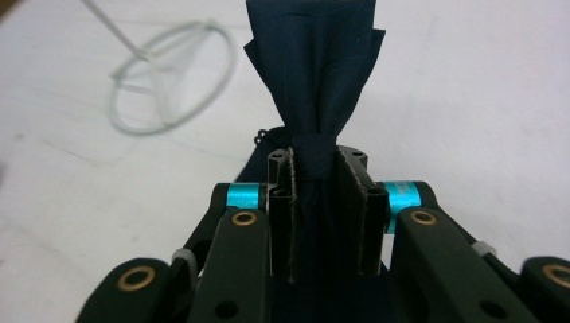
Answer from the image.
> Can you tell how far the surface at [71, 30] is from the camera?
39.6 cm from the camera.
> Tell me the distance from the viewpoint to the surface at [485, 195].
Depth: 14.8 cm.
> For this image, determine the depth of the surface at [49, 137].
Estimated at 29.1 cm.
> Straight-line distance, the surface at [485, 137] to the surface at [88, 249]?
Looks like 27.0 cm.
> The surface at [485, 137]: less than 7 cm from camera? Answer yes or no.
No
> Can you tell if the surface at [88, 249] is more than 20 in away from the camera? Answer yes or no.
No
